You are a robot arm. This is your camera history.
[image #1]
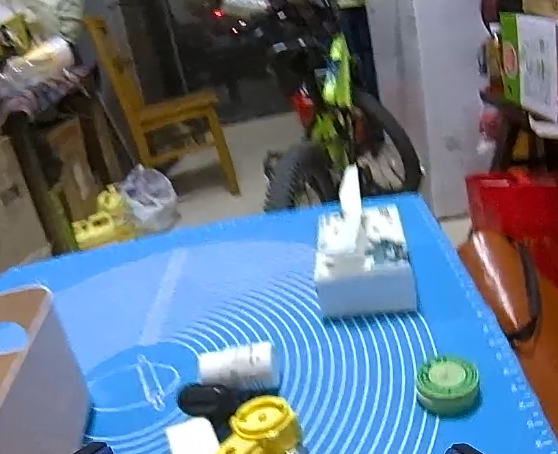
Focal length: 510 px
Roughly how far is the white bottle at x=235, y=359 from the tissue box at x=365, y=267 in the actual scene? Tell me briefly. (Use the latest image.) Close to 142 millimetres.
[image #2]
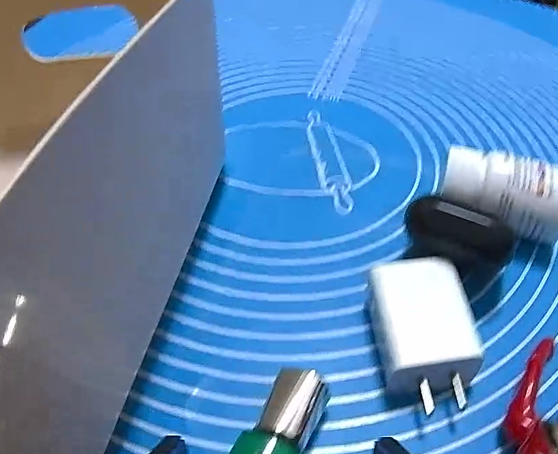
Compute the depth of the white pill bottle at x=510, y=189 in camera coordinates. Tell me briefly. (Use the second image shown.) It's roughly 210 millimetres from the lens.
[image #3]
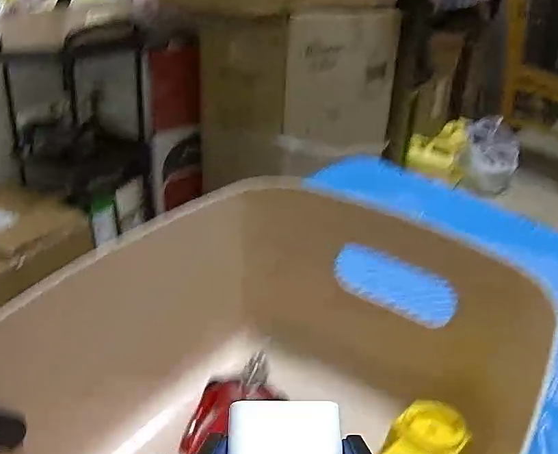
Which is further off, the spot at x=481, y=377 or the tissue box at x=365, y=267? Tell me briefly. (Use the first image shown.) The tissue box at x=365, y=267 lies farther out.
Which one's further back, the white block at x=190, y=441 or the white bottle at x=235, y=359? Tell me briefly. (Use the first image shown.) My answer is the white bottle.
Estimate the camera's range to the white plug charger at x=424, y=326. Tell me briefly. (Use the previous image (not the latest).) I'd say 174 millimetres.
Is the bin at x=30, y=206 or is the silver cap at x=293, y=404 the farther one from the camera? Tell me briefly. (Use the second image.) The silver cap, I'd say.
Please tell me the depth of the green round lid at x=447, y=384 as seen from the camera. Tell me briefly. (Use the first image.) That's 340 millimetres.
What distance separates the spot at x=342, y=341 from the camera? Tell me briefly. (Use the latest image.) The depth is 325 millimetres.
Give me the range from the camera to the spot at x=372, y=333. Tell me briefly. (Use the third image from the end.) The spot at x=372, y=333 sits about 440 millimetres away.
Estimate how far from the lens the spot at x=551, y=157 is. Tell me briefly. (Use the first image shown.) I'd estimate 1166 millimetres.
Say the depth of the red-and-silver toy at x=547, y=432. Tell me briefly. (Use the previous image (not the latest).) It's roughly 143 millimetres from the lens.
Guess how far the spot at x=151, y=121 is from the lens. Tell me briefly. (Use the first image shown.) 2016 millimetres or so.
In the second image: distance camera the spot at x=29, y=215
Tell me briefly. The camera is 102 millimetres from the spot at x=29, y=215.
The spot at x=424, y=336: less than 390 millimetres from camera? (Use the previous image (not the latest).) Yep
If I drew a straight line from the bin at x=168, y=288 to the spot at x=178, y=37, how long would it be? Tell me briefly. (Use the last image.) Around 934 millimetres, point to point.
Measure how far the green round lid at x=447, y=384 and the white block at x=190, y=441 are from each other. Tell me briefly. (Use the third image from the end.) It's about 189 millimetres.
